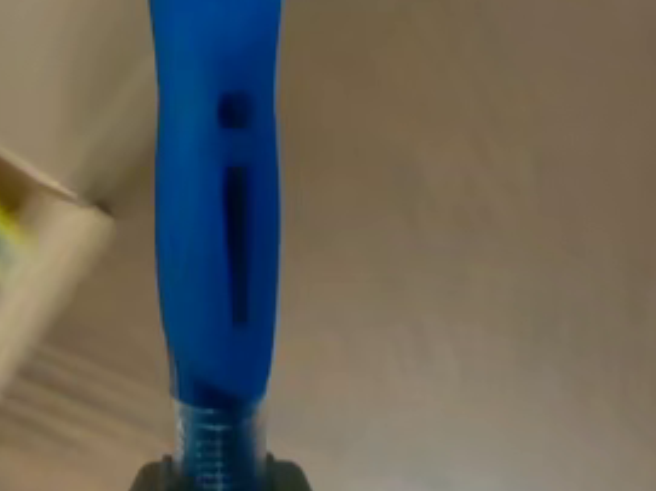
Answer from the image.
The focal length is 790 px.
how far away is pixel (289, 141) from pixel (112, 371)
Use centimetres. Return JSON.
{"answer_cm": 12.6}
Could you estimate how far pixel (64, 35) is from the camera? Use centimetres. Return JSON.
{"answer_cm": 25.8}
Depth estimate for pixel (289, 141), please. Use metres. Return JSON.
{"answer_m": 0.344}
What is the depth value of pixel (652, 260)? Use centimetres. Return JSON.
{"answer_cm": 36.4}
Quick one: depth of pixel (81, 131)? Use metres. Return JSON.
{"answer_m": 0.243}
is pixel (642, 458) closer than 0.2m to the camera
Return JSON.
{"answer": false}
